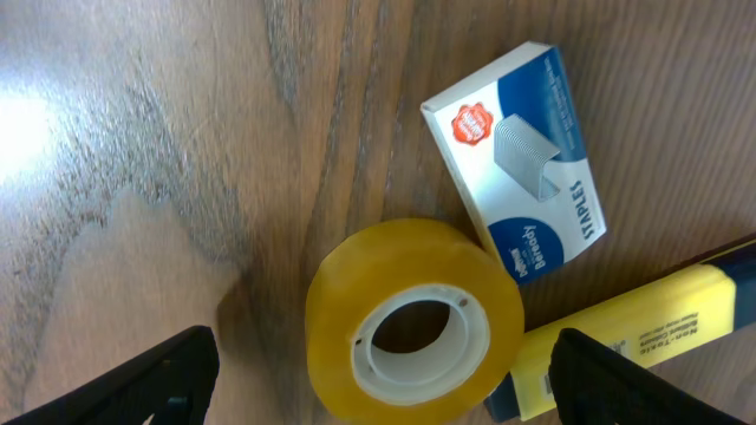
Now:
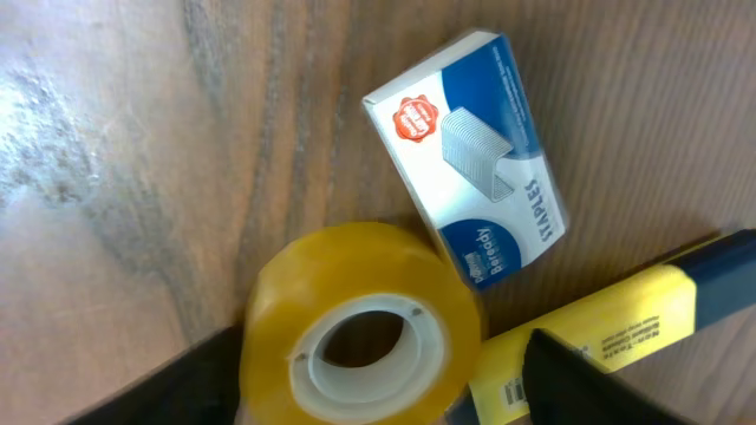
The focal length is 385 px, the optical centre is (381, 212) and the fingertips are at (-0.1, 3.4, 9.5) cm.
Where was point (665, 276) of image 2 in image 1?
[704, 276]
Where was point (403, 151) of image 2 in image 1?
[459, 154]
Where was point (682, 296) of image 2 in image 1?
[720, 296]
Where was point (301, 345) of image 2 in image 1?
[361, 330]
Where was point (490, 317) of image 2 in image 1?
[530, 310]
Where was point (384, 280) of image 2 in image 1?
[435, 272]
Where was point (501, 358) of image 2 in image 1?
[541, 349]
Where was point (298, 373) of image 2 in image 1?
[356, 356]
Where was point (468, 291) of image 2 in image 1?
[513, 283]
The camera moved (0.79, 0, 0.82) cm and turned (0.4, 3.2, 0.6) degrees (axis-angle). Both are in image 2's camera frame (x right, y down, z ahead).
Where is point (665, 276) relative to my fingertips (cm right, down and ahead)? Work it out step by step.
Same point in image 1: (704, 276)
Lens distortion: small
Without the rotation = (704, 276) rotated by (-0.4, -3.2, -0.6) degrees = (670, 273)
Disparity in x = 670 - 665 = 5 px, too small to triangulate
Depth ~ 11.5 cm
Right of the camera = (x - centre x) * depth / focal length = (665 - 381) * 11.5 / 385 = 8.5 cm
Down from the camera = (y - centre y) * depth / focal length = (276 - 212) * 11.5 / 385 = 1.9 cm
Offset = (right, down, depth) - fingertips = (8.5, 1.9, 11.5) - (-0.1, 3.4, 9.5) = (8.6, -1.5, 2.0) cm
Is that point where the fingertips would close? no
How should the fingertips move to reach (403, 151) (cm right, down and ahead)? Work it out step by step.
Same point in image 1: (459, 154)
Lens distortion: small
Without the rotation = (459, 154) rotated by (-0.4, -3.2, -0.6) degrees = (436, 157)
Disparity in x = 436 - 403 = 33 px
Pixels from centre = 436 - 381 = 55 px
Depth = (focal length * move right - pixels from centre * move ahead) / disparity = (385 * 0.79 - 55 * 0.82) / 33 = (304.15 - 45.1) / 33 = 259.05 / 33 = 7.9 cm
Right of the camera = (x - centre x) * depth / focal length = (403 - 381) * 7.9 / 385 = 0.5 cm
Down from the camera = (y - centre y) * depth / focal length = (151 - 212) * 7.9 / 385 = -1.3 cm
Offset = (right, down, depth) - fingertips = (0.5, -1.3, 7.9) - (-0.1, 3.4, 9.5) = (0.6, -4.7, -1.6) cm
Is that point where the fingertips would close? no
